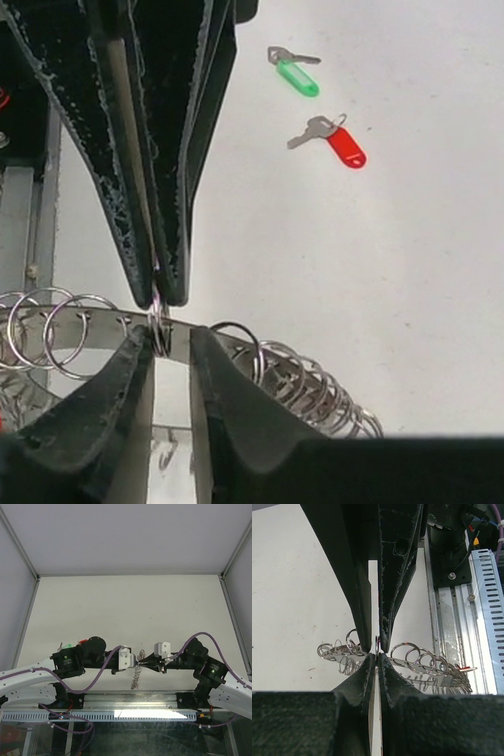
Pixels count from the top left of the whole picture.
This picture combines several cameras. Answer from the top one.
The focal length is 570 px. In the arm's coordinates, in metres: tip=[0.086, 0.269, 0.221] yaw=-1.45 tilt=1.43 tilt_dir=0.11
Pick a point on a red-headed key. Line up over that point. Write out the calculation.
Red-headed key: pixel (338, 141)
Going straight down, the gripper lands at: (171, 337)
Offset right in the image ≈ 0.166 m
Offset up in the image ≈ 0.289 m
Image right, in the arm's axes = (cos(yaw), sin(yaw)) = (cos(-1.45), sin(-1.45)) = (0.121, -0.993)
Image up, in the arm's axes = (-sin(yaw), cos(yaw)) = (0.993, 0.121)
Move = offset right * image right + offset up * image up = 0.166 * (0.121, -0.993) + 0.289 * (0.993, 0.121) = (0.307, -0.130) m
Target = tip + move = (0.086, 0.269) + (0.307, -0.130) = (0.393, 0.139) m
Length of the move = sqrt(0.307^2 + (-0.130)^2) = 0.333 m
Lined up to begin with (within 0.02 m)? 0.333 >= 0.02, so no
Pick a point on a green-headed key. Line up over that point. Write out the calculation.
Green-headed key: pixel (296, 71)
Going straight down, the gripper lands at: (171, 337)
Offset right in the image ≈ 0.137 m
Offset up in the image ≈ 0.372 m
Image right, in the arm's axes = (cos(yaw), sin(yaw)) = (cos(-1.45), sin(-1.45)) = (0.121, -0.993)
Image up, in the arm's axes = (-sin(yaw), cos(yaw)) = (0.993, 0.121)
Move = offset right * image right + offset up * image up = 0.137 * (0.121, -0.993) + 0.372 * (0.993, 0.121) = (0.386, -0.091) m
Target = tip + move = (0.086, 0.269) + (0.386, -0.091) = (0.472, 0.178) m
Length of the move = sqrt(0.386^2 + (-0.091)^2) = 0.397 m
Lined up to begin with (within 0.02 m)? 0.397 >= 0.02, so no
